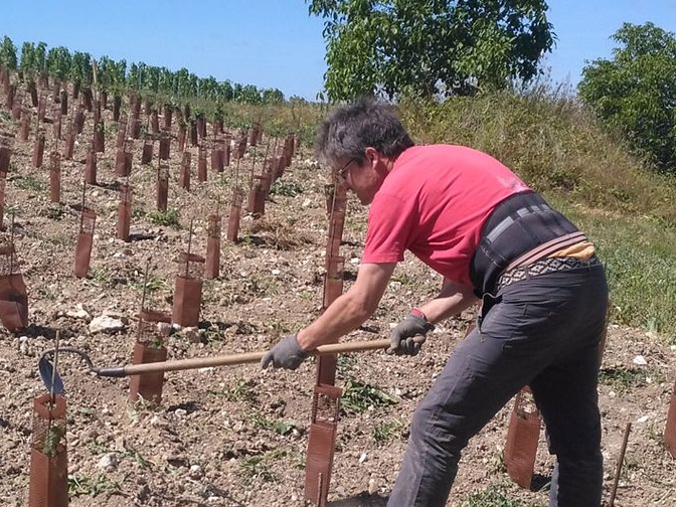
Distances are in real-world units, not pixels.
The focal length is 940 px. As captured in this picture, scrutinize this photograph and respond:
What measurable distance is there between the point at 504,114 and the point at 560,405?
9983 millimetres

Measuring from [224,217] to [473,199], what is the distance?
5539 mm

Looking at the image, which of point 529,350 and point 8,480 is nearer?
point 529,350

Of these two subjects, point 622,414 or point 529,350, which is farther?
point 622,414

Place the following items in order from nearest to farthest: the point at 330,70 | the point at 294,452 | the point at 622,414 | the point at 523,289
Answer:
the point at 523,289, the point at 294,452, the point at 622,414, the point at 330,70

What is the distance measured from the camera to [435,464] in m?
2.69

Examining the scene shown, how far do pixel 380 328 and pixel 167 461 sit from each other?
2.12 m

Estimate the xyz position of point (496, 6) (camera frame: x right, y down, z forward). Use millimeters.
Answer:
(2367, -3718, 14327)

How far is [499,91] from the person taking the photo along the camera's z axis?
1355 cm

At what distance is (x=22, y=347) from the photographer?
436cm

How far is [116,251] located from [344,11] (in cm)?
939

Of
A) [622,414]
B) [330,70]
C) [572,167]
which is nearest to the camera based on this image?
[622,414]

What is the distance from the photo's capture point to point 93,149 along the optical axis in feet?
27.5

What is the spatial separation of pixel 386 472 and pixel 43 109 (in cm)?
896

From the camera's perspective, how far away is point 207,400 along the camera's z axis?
4189 millimetres

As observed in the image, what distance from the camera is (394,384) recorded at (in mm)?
4691

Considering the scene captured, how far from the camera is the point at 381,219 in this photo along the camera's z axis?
2637mm

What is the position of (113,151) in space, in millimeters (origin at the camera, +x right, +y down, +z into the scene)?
(-2585, -1175, 10592)

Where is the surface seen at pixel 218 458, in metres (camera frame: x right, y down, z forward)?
(-0.47, 0.81, 3.68)

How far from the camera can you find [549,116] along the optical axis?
13.3m

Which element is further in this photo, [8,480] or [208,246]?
[208,246]

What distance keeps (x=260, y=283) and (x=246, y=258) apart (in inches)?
28.3

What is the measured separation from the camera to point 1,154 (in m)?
7.35
